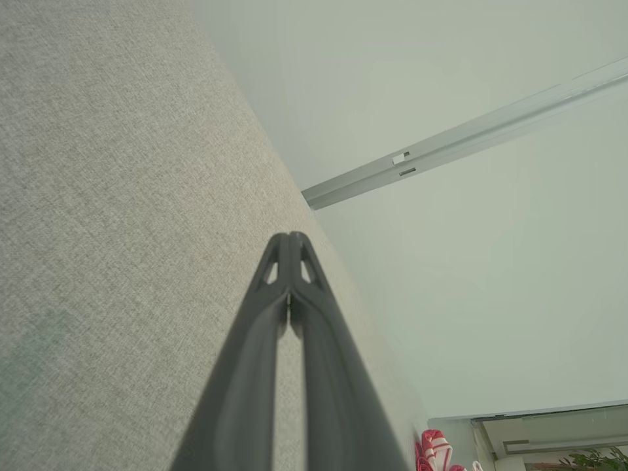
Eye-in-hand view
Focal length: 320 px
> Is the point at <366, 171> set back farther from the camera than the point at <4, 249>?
Yep
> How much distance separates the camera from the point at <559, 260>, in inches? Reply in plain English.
From the lens, the point at <559, 260> is about 30.0 inches away.
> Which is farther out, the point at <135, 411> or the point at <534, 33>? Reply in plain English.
Between the point at <135, 411> and the point at <534, 33>, the more distant from the lens is the point at <534, 33>.
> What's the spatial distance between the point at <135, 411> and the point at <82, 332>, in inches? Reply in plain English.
The point at <135, 411> and the point at <82, 332> are 1.8 inches apart.
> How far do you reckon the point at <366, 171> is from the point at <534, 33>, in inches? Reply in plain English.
As the crow flies, the point at <366, 171> to the point at <534, 33> is 13.8 inches.
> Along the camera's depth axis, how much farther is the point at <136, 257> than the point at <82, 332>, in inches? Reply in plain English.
The depth of the point at <136, 257> exceeds that of the point at <82, 332> by 1.2 inches.
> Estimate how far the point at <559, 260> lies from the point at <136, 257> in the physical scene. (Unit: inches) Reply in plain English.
The distance from the point at <136, 257> to the point at <559, 260> is 34.6 inches.
